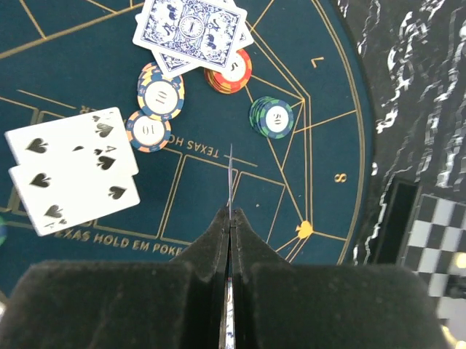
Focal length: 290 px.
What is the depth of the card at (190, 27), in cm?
25.0
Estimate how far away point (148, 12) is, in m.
0.247
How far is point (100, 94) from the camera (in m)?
0.247
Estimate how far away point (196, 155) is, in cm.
28.8
